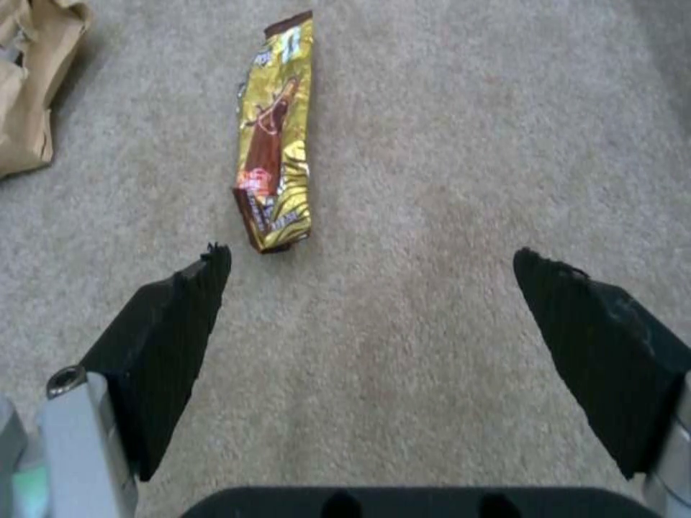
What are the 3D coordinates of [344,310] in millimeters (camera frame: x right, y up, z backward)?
(-1, -24, -227)

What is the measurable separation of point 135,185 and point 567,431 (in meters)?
0.32

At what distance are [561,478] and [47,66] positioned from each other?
1.412 ft

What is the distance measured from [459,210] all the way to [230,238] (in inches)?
6.41

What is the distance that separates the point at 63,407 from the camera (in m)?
0.07

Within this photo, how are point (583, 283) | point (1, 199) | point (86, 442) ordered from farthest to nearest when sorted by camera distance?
1. point (1, 199)
2. point (583, 283)
3. point (86, 442)

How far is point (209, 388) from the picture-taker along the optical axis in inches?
8.52

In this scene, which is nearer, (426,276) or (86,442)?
(86,442)

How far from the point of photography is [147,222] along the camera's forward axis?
0.26 meters

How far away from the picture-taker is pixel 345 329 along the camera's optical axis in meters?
0.22

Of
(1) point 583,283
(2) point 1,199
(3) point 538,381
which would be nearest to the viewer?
(1) point 583,283

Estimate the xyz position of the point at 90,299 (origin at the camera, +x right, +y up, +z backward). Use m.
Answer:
(-0.178, -0.020, -0.242)

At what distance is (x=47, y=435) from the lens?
2.45 inches

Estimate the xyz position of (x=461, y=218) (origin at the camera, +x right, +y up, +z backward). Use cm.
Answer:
(7.9, 2.2, -24.3)

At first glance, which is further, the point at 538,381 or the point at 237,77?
the point at 237,77

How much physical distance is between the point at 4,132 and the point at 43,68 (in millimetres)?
54

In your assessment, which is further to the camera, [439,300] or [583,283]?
[439,300]

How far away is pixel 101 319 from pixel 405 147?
0.23m

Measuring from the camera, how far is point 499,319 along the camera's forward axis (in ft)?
0.71

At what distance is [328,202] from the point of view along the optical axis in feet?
0.84

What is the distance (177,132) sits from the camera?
0.951 feet

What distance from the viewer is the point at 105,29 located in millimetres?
342

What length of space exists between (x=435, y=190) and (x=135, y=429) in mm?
218
